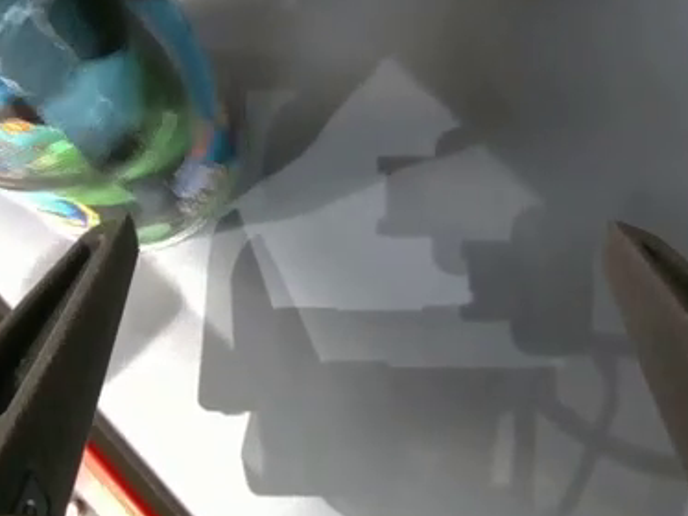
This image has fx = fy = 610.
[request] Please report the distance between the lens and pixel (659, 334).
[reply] I'd estimate 10.3 centimetres.
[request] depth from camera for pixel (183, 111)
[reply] Close to 12.9 centimetres.
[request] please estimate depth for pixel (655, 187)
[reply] Pixel (655, 187) sits about 20.6 centimetres away.
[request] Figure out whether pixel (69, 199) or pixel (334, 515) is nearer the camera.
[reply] Should be pixel (69, 199).
